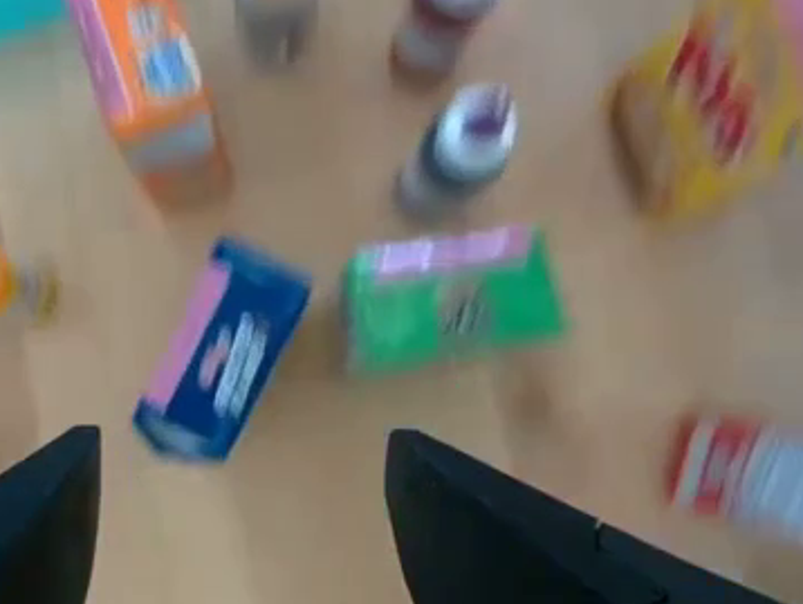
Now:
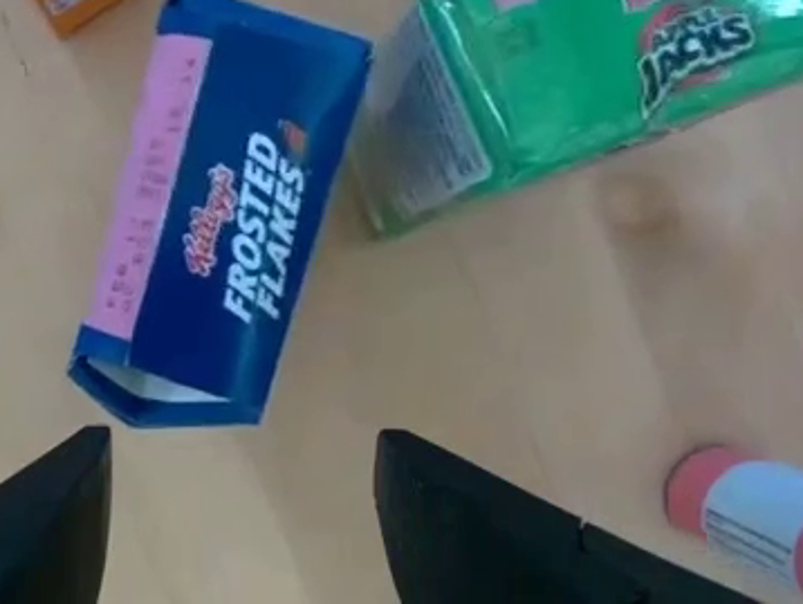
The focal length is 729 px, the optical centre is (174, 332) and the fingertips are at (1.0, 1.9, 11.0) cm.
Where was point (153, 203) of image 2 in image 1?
[189, 344]
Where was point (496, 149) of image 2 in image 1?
[369, 347]
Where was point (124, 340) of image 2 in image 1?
[162, 410]
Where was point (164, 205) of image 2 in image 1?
[195, 346]
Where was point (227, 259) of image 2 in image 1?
[219, 379]
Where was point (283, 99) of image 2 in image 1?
[260, 306]
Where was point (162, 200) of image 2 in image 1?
[194, 343]
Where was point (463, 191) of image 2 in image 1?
[358, 365]
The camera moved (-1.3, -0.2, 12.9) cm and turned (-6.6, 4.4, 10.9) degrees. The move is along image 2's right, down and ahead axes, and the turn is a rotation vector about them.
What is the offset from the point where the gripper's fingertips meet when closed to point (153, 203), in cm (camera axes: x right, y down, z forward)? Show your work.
In image 1: (189, 344)
Lens distortion: small
Without the rotation = (189, 344) rotated by (6.6, -4.4, -10.9) degrees = (127, 262)
Shift in y = 262 - 203 = 59 px
Pixels from centre = 262 - 332 = -70 px
Depth = (focal length × move down - pixels from centre × move ahead) / shift = (729 × (-0.2) - (-70) × 12.9) / 59 = (-145.8 - (-903)) / 59 = 757.2 / 59 = 12.8 cm
Right of the camera = (x - centre x) × depth / focal length = (153 - 174) × 12.8 / 729 = -0.4 cm
Down from the camera = (y - centre y) × depth / focal length = (203 - 332) × 12.8 / 729 = -2.3 cm
Offset = (right, down, depth) - fingertips = (-0.4, -2.3, 12.8) - (1.0, 1.9, 11.0) = (-1.4, -4.2, 1.8) cm
Is that point where the fingertips would close? no
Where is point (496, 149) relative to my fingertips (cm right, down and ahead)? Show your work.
In image 1: (369, 347)
Lens distortion: small
Without the rotation = (369, 347) rotated by (6.6, -4.4, -10.9) degrees = (303, 232)
Shift in x = 303 - 496 = -193 px
Pixels from centre = 303 - 174 = 129 px
Depth = (focal length × move right - pixels from centre × move ahead) / shift = (729 × (-1.3) - 129 × 12.9) / (-193) = (-947.7 - 1664.1) / (-193) = -2611.8 / (-193) = 13.5 cm
Right of the camera = (x - centre x) × depth / focal length = (496 - 174) × 13.5 / 729 = 6.0 cm
Down from the camera = (y - centre y) × depth / focal length = (149 - 332) × 13.5 / 729 = -3.4 cm
Offset = (right, down, depth) - fingertips = (6.0, -3.4, 13.5) - (1.0, 1.9, 11.0) = (5.0, -5.3, 2.5) cm
Is that point where the fingertips would close? no
